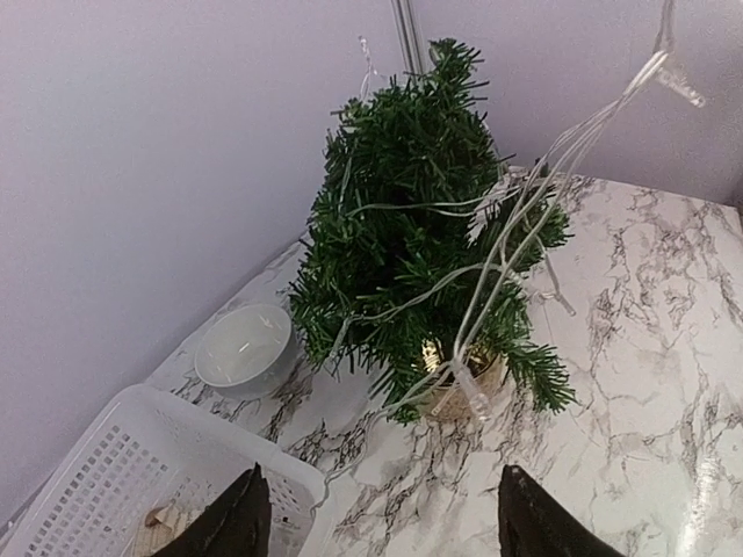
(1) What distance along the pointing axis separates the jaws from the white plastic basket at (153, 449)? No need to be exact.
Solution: 17 cm
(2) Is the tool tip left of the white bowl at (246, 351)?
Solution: no
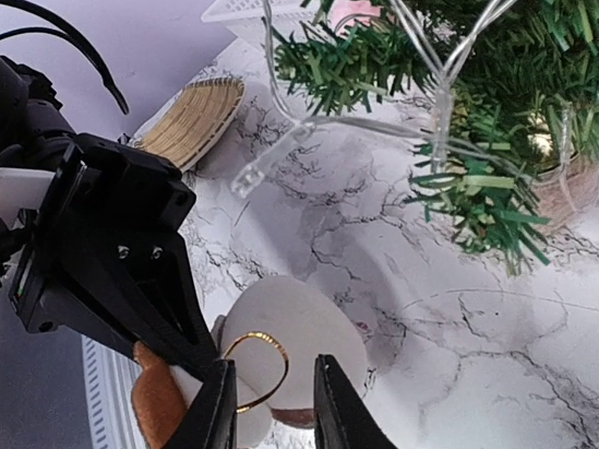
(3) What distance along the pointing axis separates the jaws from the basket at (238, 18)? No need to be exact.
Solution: 42 cm
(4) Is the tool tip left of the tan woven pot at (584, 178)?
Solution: yes
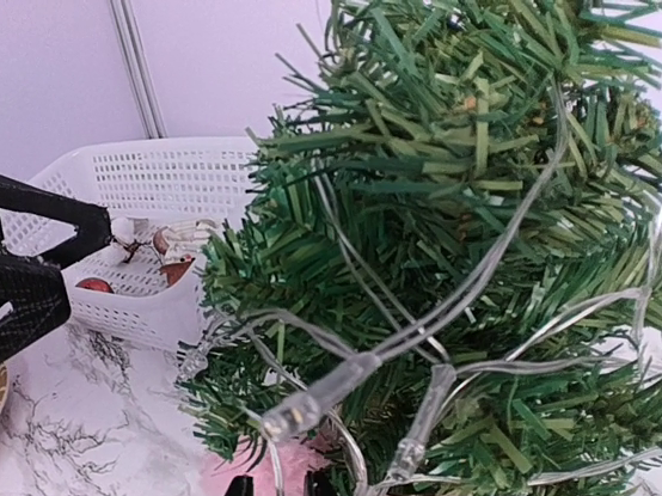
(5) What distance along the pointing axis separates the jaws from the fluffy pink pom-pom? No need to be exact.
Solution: 12 cm
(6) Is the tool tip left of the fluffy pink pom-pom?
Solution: no
